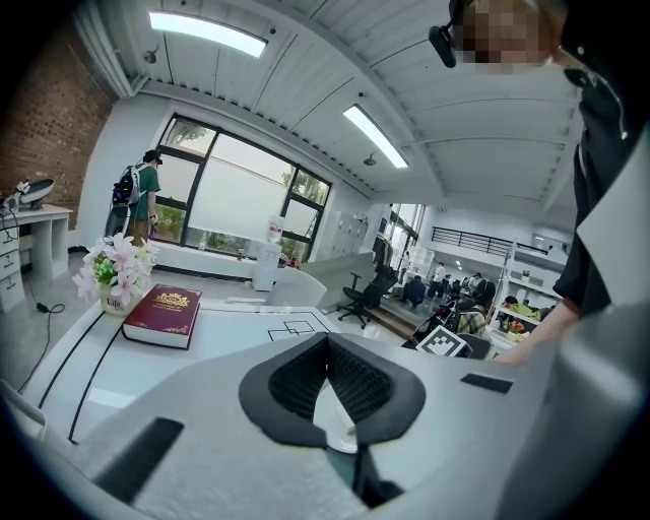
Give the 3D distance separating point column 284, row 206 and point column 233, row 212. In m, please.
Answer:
1.05
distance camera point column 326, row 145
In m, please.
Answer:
2.59
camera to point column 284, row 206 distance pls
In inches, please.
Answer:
122
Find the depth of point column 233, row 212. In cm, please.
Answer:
258
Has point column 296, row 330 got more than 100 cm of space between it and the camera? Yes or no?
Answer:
No
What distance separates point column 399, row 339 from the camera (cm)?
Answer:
219
